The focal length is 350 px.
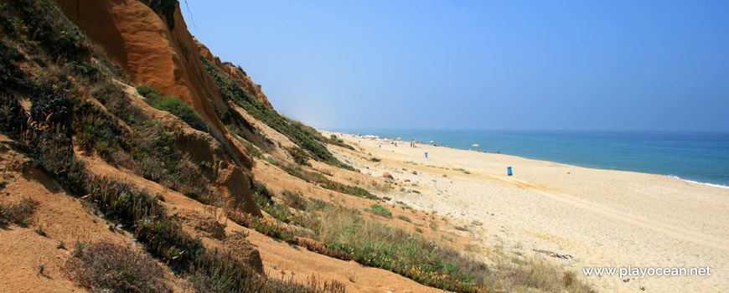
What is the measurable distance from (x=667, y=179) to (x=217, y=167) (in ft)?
146

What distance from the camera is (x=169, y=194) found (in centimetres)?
498

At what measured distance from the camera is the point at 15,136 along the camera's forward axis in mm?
3844

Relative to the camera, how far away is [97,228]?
11.2 ft

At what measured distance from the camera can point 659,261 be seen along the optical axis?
38.7ft

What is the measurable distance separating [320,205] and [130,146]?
581cm

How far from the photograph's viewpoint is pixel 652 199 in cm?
2539

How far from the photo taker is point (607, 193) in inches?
1058

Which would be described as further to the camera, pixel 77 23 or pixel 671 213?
pixel 671 213

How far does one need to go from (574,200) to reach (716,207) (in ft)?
32.5

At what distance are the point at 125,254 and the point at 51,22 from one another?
682 cm

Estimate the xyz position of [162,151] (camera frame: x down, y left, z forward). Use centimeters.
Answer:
(10, 367, 633)

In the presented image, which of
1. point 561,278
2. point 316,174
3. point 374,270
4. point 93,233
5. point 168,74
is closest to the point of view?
point 93,233

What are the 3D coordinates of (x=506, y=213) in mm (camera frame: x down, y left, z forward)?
(3285, -7004, 17203)

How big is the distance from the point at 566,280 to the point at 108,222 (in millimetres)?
9094

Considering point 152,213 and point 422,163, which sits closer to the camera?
point 152,213

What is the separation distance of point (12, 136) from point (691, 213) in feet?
98.8

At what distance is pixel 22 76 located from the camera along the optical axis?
4.89 m

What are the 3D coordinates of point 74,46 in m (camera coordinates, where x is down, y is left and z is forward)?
(-2.07, 5.99, 7.22)

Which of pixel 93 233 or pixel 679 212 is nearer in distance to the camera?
pixel 93 233

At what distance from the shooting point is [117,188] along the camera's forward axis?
387cm

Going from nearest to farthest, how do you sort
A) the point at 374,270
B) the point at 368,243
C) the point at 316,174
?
the point at 374,270 → the point at 368,243 → the point at 316,174

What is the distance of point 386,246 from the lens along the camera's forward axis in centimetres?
713
